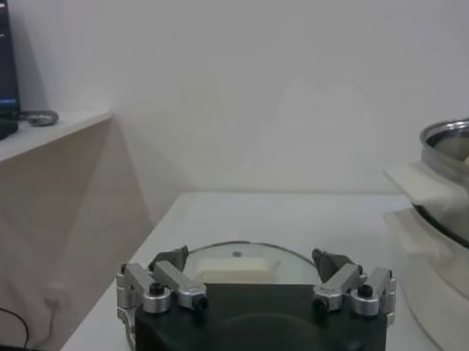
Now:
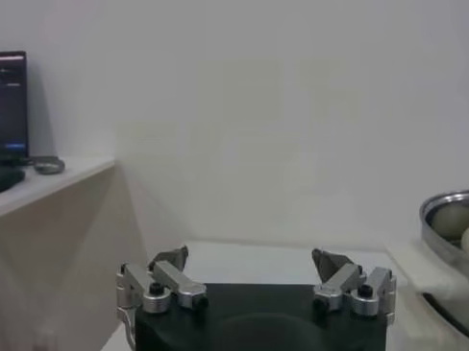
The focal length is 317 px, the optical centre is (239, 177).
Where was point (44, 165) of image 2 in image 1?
[37, 116]
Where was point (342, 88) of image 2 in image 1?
[342, 26]
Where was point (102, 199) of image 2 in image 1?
[100, 155]
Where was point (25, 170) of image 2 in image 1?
[18, 122]
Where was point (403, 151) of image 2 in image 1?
[404, 91]
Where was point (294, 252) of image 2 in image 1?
[294, 198]
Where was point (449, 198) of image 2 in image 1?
[451, 126]
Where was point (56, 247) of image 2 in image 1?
[58, 205]
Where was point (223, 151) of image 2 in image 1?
[220, 98]
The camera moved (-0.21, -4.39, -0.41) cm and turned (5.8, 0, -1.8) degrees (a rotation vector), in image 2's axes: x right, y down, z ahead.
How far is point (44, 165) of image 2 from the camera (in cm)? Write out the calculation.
Same point in image 1: (37, 116)
Lens distortion: small
Corrected for the turn = (37, 116) rotated by (-5.8, 0, 1.8) degrees = (42, 143)
Disparity in y = 143 − 165 = -22 px
Pixels from centre = 143 − 177 = -34 px
Depth = (focal length × move down − pixels from centre × move ahead) / disparity = (317 × (-4.39) − (-34) × (-0.41)) / (-22) = (-1391.63 − 13.94) / (-22) = -1405.57 / (-22) = 63.9 cm
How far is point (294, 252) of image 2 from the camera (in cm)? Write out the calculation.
Same point in image 1: (294, 198)
Lens distortion: small
Corrected for the turn = (294, 198) rotated by (-5.8, 0, 1.8) degrees = (293, 232)
Disparity in y = 232 − 252 = -20 px
Pixels from centre = 232 − 177 = 55 px
Depth = (focal length × move down − pixels from centre × move ahead) / disparity = (317 × (-4.39) − 55 × (-0.41)) / (-20) = (-1391.63 − (-22.55)) / (-20) = -1369.08 / (-20) = 68.5 cm
